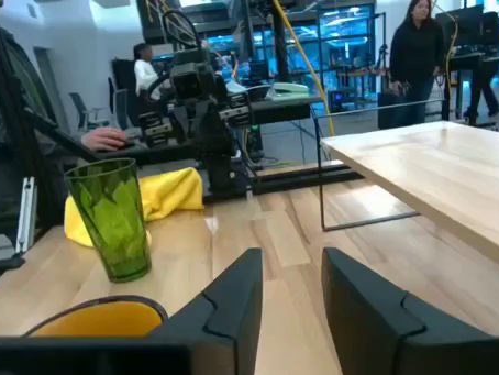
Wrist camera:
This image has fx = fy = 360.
1. Ignoring left-right and up-down, how far ahead of the fingers along the gripper's axis is the green tumbler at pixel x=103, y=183?
[1] 328 millimetres [2] 655 millimetres [3] 1307 millimetres [4] 164 millimetres
1
2. Lateral offset, tool tip to the green tumbler?
[1] left by 210 millimetres [2] right by 210 millimetres
1
